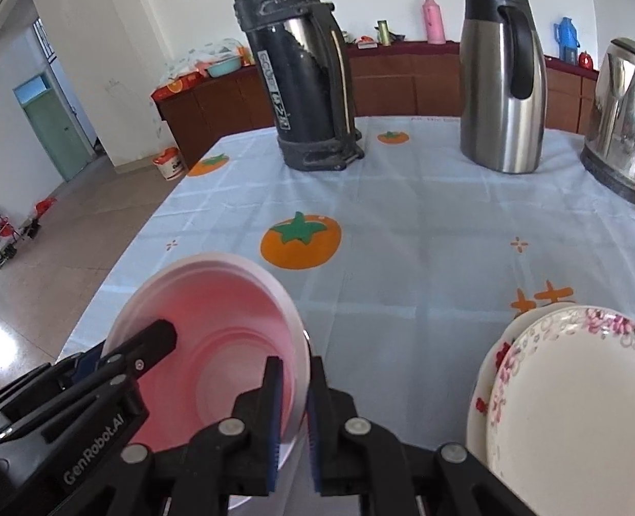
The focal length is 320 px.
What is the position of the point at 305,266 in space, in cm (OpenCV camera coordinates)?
(-1.2, 0.9, 30.9)

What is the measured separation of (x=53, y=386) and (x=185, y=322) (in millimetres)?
86

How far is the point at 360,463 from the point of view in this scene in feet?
0.211

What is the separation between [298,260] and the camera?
31.8 centimetres

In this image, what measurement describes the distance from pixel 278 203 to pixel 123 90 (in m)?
3.352

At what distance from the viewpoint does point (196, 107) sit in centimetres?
217.1

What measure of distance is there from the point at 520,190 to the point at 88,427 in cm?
45.0

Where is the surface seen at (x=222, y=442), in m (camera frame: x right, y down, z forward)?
(-0.023, 0.045, 0.065)

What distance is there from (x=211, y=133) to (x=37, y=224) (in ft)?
10.761

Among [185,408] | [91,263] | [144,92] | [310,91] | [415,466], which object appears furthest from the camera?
[144,92]

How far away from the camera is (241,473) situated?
0.059 metres

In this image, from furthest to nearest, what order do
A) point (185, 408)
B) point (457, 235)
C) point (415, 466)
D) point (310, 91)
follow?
point (310, 91)
point (457, 235)
point (185, 408)
point (415, 466)

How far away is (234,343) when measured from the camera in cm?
15.7

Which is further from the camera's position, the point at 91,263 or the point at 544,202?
the point at 91,263

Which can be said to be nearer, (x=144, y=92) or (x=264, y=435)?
(x=264, y=435)

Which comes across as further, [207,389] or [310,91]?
[310,91]

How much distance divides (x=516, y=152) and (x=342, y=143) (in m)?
0.243

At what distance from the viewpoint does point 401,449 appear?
64 mm

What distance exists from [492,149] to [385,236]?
218 mm

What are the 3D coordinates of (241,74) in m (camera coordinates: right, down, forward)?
(-0.508, -1.336, 1.936)

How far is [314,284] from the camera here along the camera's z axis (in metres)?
0.290

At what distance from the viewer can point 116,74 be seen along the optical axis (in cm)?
236.7

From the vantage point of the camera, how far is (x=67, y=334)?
1507 millimetres
